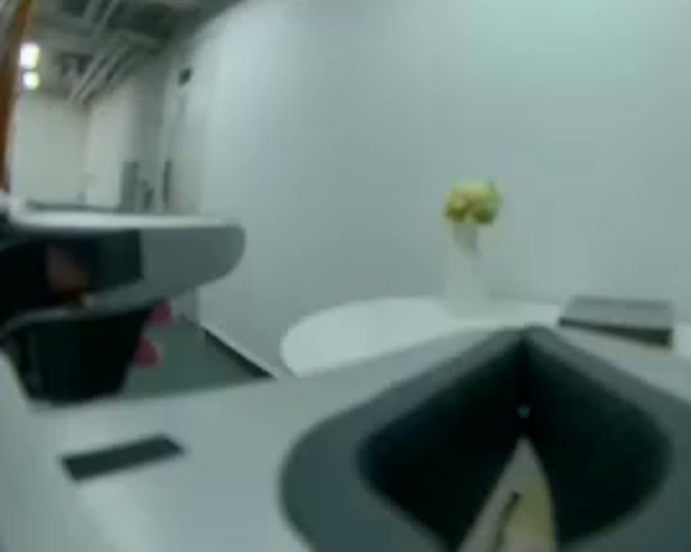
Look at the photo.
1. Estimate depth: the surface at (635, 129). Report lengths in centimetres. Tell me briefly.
Depth: 70.9 centimetres.
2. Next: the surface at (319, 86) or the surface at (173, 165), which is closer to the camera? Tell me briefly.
Going with the surface at (319, 86).
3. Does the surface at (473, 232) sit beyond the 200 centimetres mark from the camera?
no
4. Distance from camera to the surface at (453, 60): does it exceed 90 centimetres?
yes
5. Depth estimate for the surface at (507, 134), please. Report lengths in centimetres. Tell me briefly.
The camera is 101.0 centimetres from the surface at (507, 134).
